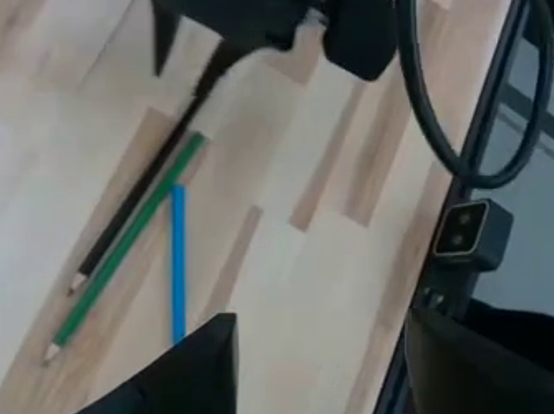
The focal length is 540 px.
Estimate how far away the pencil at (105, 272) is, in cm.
33.7
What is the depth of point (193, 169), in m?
0.360
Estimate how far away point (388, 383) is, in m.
0.391
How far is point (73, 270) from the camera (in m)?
0.325
